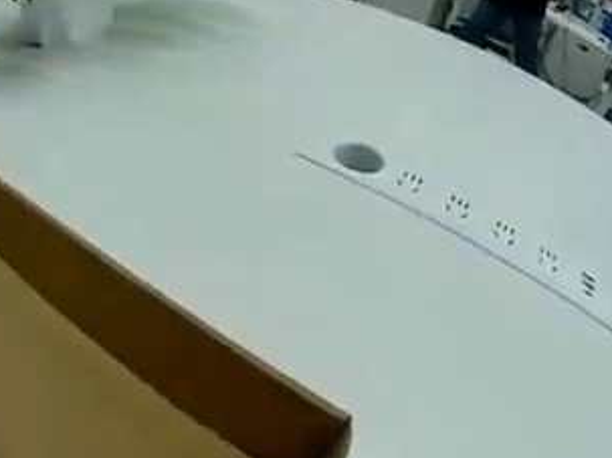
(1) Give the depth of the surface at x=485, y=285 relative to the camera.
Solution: 26.5 centimeters.
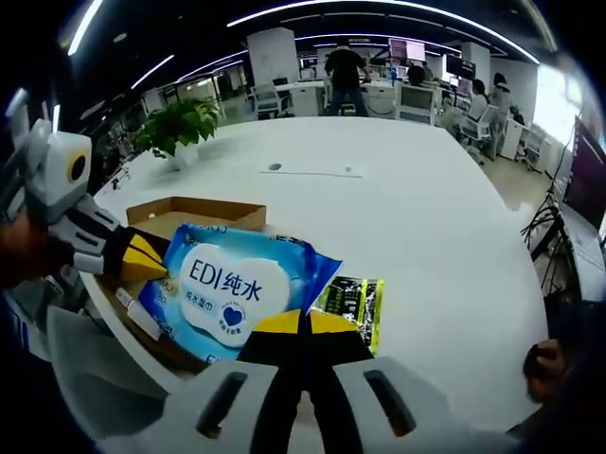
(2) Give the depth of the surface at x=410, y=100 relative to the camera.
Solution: 173.3 centimeters.
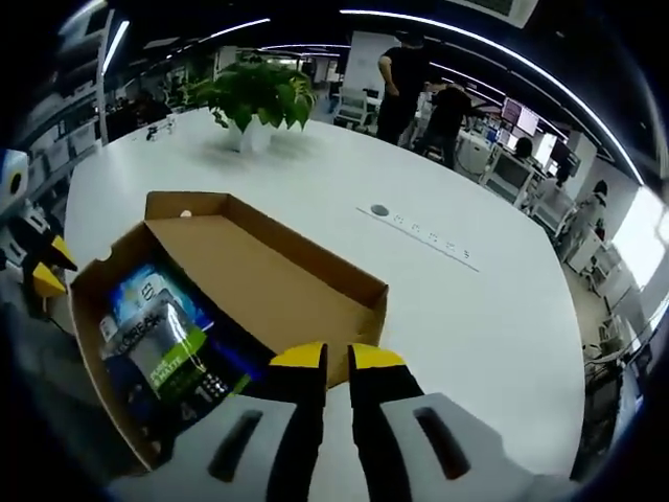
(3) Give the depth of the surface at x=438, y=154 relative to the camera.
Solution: 251.4 centimeters.
